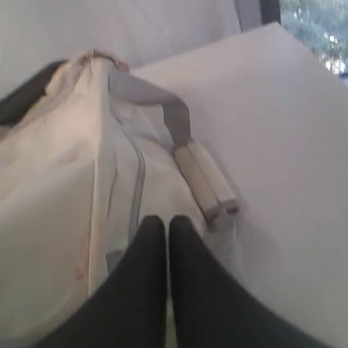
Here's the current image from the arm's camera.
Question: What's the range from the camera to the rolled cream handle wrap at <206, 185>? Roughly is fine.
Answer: ~17 in.

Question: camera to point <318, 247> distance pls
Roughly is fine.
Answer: ~15 in.

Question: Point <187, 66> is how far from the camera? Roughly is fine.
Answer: ~27 in.

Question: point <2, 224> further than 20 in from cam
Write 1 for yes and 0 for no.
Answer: 0

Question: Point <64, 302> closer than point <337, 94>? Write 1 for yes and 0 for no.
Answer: 1

